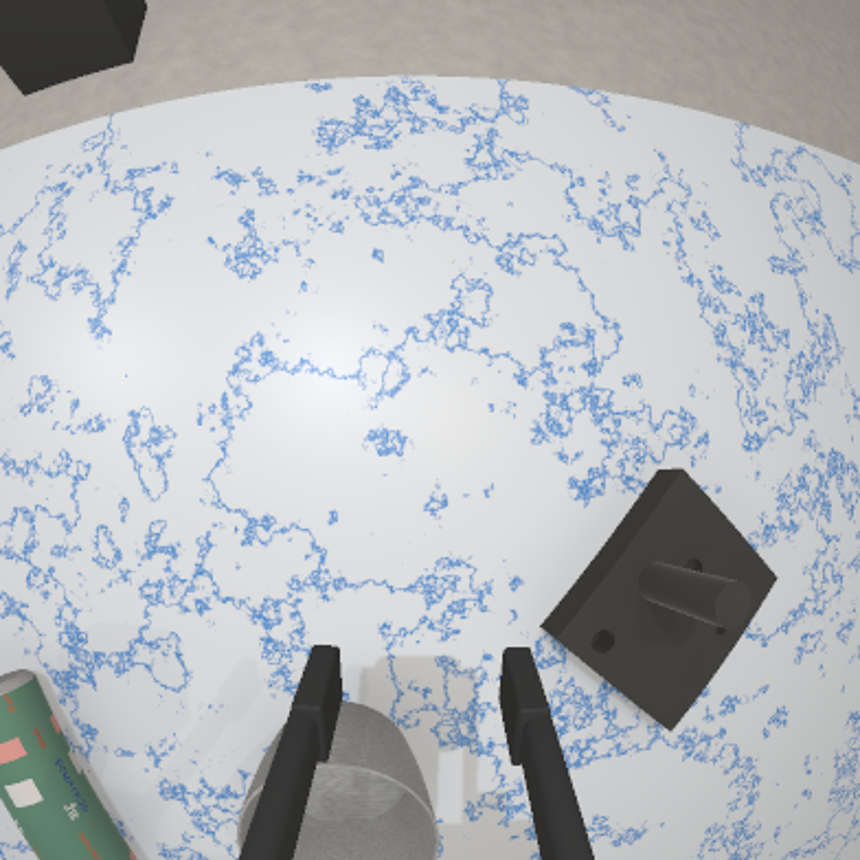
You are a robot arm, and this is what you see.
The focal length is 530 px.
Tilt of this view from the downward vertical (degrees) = 10
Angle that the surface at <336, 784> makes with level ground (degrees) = 0
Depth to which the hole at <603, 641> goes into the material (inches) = 0.7
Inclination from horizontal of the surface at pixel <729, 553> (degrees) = 0
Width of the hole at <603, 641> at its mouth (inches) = 0.5
